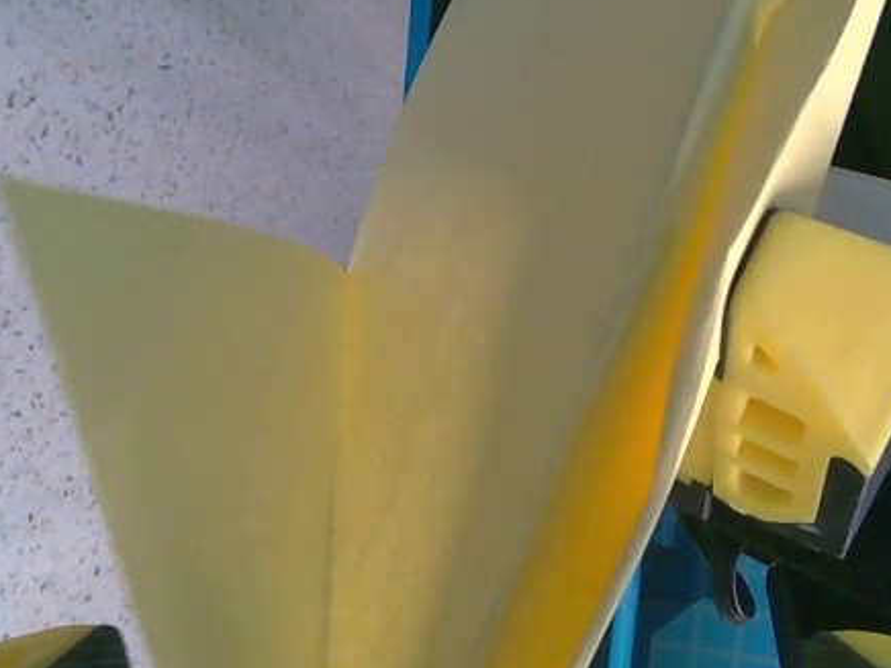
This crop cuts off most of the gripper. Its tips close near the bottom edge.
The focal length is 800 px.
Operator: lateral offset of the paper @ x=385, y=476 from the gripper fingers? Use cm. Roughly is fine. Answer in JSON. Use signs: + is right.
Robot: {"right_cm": -1}
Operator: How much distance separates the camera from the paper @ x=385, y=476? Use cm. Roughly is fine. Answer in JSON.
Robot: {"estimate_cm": 10}
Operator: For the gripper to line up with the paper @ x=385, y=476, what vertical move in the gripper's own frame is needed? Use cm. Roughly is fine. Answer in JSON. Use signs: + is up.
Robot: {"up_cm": 2}
